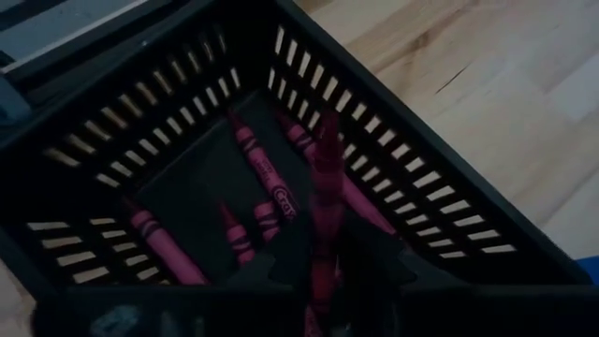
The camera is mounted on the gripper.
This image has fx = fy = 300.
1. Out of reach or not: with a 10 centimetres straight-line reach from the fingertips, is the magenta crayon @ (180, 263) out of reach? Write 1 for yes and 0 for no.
0
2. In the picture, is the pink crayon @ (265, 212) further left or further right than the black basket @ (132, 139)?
right
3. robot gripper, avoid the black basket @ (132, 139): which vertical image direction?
down
